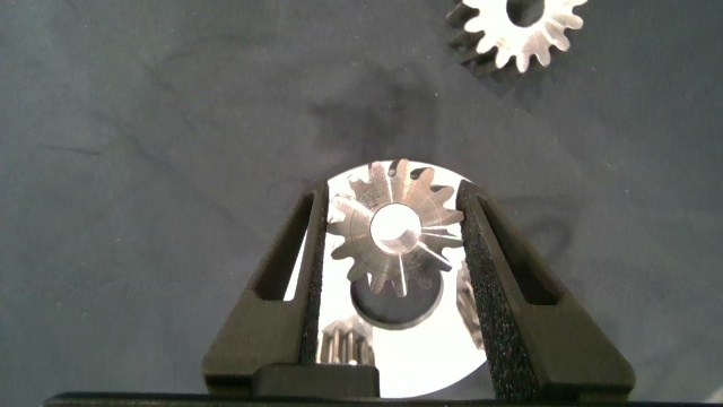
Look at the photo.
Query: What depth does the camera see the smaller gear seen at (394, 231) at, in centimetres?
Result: roughly 11.5 cm
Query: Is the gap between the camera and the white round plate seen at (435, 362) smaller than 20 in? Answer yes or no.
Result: yes
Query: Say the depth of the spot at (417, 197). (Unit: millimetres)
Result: roughly 113 mm
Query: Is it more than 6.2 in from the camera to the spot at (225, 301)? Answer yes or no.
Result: yes
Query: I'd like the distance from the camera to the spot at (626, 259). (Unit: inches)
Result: roughly 8.2 in
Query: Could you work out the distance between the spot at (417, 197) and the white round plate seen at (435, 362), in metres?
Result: roughly 0.137 m
